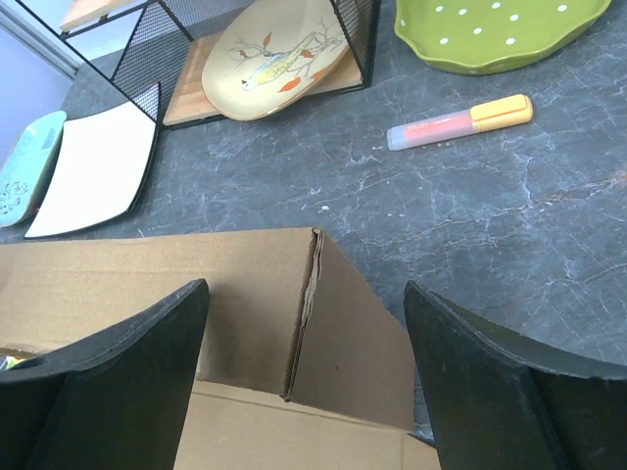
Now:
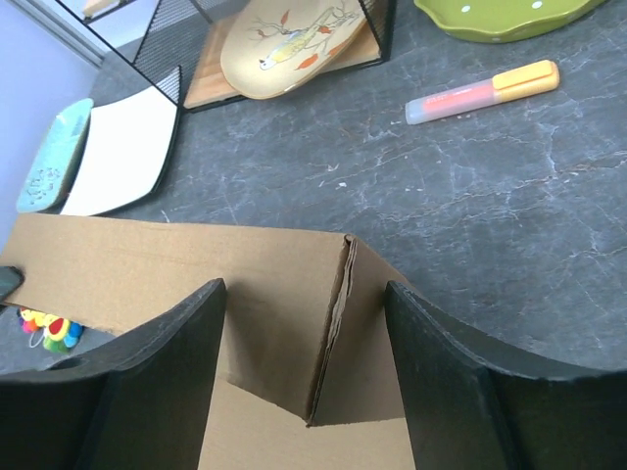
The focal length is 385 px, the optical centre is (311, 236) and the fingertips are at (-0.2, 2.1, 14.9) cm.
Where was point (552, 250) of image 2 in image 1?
[529, 277]
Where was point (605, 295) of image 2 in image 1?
[580, 322]
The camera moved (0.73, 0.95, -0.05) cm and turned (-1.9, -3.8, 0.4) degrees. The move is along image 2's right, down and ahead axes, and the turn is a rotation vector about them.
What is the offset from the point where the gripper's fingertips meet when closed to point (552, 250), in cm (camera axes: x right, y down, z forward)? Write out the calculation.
Same point in image 1: (529, 277)
Lens distortion: small
With the camera's turn undone = (529, 277) rotated by (1.9, 3.8, -0.4) degrees = (564, 264)
Shift in y = 264 - 250 = 14 px
Pixels from centre = 264 - 236 = 28 px
Depth = (focal length × move down - pixels from centre × move ahead) / shift = (385 × 0.95 - 28 × (-0.05)) / 14 = (365.75 - (-1.4)) / 14 = 367.15 / 14 = 26.2 cm
Right of the camera ≈ 16.6 cm
Down from the camera ≈ 1.0 cm
From the fingertips = (right, down, depth) - fingertips = (16.6, 1.0, 26.2) - (-0.2, 2.1, 14.9) = (16.8, -1.1, 11.3) cm
If I closed now, would that point be between the fingertips? no
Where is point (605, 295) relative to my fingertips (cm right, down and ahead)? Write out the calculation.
Same point in image 1: (580, 322)
Lens distortion: small
With the camera's turn undone = (580, 322) rotated by (1.9, 3.8, -0.4) degrees = (618, 311)
Shift in y = 311 - 295 = 16 px
Pixels from centre = 311 - 236 = 75 px
Depth = (focal length × move down - pixels from centre × move ahead) / shift = (385 × 0.95 - 75 × (-0.05)) / 16 = (365.75 - (-3.75)) / 16 = 369.5 / 16 = 23.1 cm
Right of the camera ≈ 17.9 cm
Down from the camera ≈ 3.6 cm
From the fingertips = (right, down, depth) - fingertips = (17.9, 3.6, 23.1) - (-0.2, 2.1, 14.9) = (18.1, 1.5, 8.2) cm
If I closed now, would that point be between the fingertips? no
